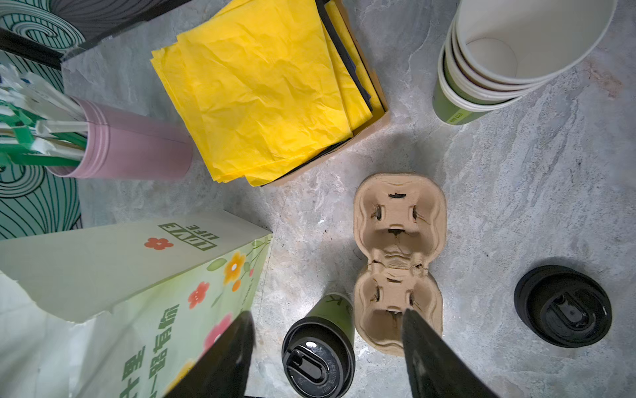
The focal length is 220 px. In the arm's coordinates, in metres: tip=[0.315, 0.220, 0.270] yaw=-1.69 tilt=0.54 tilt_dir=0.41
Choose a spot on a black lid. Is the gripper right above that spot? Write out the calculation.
Black lid: at (561, 303)
Going straight down, the gripper lands at: (370, 235)
Error right in the image: about 0.221 m
Error up in the image: about -0.070 m
Image right, in the arm's axes = (cos(yaw), sin(yaw)) = (cos(-1.69), sin(-1.69)) = (-0.119, -0.993)
Image up, in the arm's axes = (-sin(yaw), cos(yaw)) = (0.993, -0.119)
Move = error right * image right + error up * image up = 0.221 * (-0.119, -0.993) + (-0.070) * (0.993, -0.119) = (-0.096, -0.211) m
New position = tip + move = (0.315, 0.220) + (-0.096, -0.211) = (0.219, 0.009) m
Length of the move = sqrt((-0.096)^2 + (-0.211)^2) = 0.232 m
Lined up (within 0.02 m)? 0.232 >= 0.02, so no
